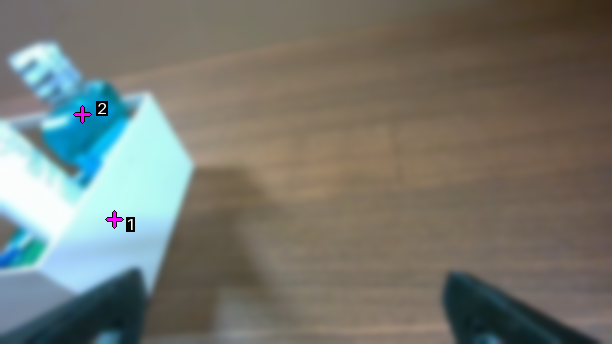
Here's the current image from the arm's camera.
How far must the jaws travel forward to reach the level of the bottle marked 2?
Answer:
15.3 centimetres or so.
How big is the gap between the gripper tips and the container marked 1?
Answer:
My estimate: 19.4 centimetres.
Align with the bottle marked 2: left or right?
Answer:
Left, judging by the image.
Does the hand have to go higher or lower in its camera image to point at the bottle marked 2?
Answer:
Move up in the image.
